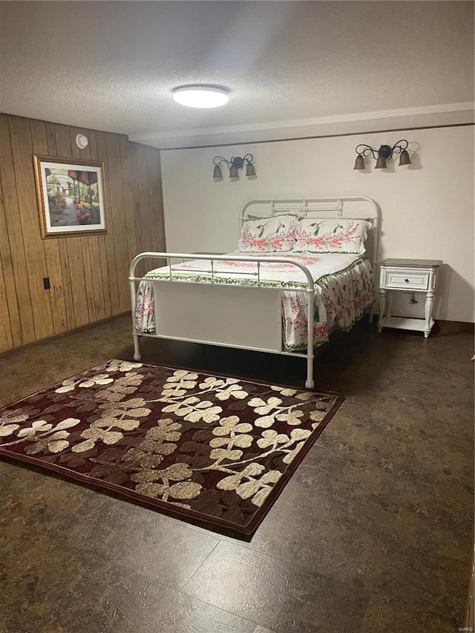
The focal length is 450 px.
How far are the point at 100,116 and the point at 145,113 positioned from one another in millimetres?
424

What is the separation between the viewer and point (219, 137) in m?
4.92

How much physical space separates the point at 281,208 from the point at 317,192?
44cm

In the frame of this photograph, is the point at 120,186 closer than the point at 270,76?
No

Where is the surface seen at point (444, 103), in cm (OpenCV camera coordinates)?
(166, -171, 363)

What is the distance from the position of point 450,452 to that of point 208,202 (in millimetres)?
4092

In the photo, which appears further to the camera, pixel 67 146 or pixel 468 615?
pixel 67 146

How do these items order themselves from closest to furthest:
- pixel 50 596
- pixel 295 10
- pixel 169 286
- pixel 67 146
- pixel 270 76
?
pixel 50 596, pixel 295 10, pixel 270 76, pixel 169 286, pixel 67 146

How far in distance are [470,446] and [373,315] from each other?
8.72 feet

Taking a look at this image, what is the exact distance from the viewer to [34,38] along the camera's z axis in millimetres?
2146

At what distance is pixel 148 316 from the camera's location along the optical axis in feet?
12.0

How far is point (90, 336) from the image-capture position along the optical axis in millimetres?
4539

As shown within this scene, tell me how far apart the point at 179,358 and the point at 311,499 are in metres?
2.01

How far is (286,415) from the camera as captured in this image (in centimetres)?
275

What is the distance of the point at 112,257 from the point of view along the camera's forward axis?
5059 mm

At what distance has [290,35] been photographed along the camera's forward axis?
212 cm

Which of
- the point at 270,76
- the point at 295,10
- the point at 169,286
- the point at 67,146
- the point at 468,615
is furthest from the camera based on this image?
the point at 67,146

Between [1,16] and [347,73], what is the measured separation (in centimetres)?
189

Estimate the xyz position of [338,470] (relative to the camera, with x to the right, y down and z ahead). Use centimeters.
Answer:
(49, 75, 221)

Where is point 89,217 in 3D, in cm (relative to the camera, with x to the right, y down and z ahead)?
(-154, -103, 471)

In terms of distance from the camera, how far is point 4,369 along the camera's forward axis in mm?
3646

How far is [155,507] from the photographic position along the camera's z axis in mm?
1976

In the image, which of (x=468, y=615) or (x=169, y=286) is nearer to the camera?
(x=468, y=615)
